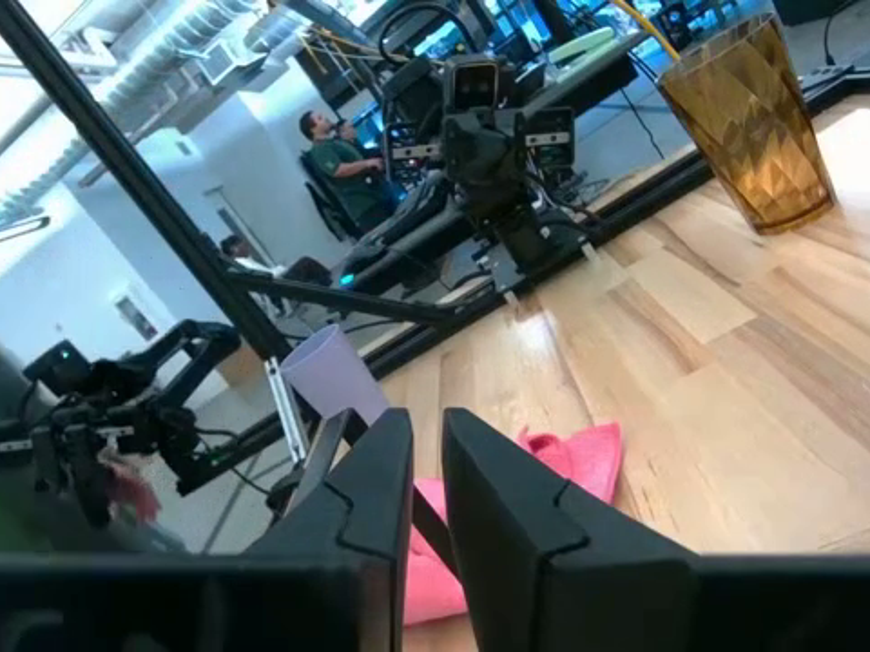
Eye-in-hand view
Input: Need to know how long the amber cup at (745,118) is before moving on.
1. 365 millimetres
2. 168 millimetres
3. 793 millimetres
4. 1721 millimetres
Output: 2
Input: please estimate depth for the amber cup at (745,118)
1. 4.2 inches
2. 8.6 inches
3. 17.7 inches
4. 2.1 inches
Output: 3
